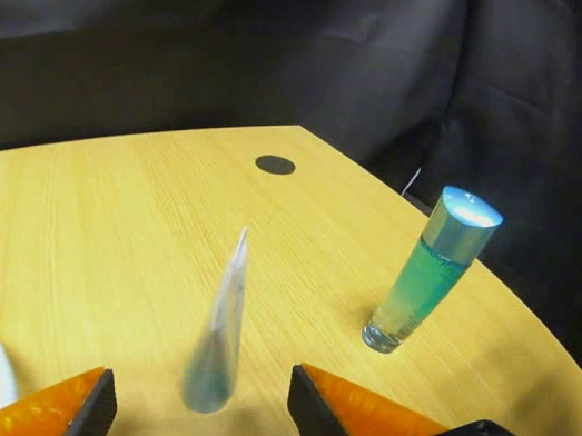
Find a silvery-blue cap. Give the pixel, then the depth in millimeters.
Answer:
(463,220), 170 millimeters

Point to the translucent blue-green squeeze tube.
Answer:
(218, 339)

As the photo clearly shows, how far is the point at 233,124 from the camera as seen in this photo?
53.3cm

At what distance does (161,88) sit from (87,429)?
1.500 ft

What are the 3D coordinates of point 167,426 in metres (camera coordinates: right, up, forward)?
(-0.063, -0.136, 0.162)

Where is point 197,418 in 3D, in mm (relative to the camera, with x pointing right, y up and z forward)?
(-48, -133, 172)

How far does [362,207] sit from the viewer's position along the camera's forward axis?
42.1 centimetres

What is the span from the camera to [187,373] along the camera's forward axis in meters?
0.19

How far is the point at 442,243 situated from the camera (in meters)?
0.18

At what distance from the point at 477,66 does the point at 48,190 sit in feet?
2.44

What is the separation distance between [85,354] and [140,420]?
0.06m

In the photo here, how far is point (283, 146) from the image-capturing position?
0.52m

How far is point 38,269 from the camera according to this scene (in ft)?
0.74

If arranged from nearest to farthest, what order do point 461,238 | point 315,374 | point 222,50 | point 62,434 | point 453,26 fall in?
point 62,434
point 315,374
point 461,238
point 222,50
point 453,26

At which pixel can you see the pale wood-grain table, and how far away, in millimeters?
[120, 201], 323 millimeters

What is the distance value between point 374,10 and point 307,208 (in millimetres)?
431

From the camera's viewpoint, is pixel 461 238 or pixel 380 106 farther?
pixel 380 106

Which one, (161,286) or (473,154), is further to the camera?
(473,154)

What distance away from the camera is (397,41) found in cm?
54.1

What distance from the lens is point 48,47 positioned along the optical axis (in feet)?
0.99
